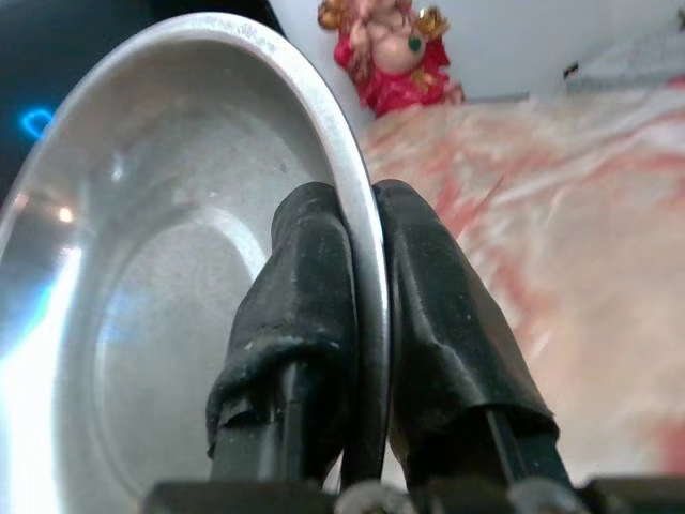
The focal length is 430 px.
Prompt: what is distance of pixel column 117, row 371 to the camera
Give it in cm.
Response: 16.0

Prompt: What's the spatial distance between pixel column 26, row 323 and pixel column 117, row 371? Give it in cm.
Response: 5.4

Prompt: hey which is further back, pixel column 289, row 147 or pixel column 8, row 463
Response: pixel column 8, row 463

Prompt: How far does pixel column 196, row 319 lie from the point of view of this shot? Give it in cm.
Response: 13.7

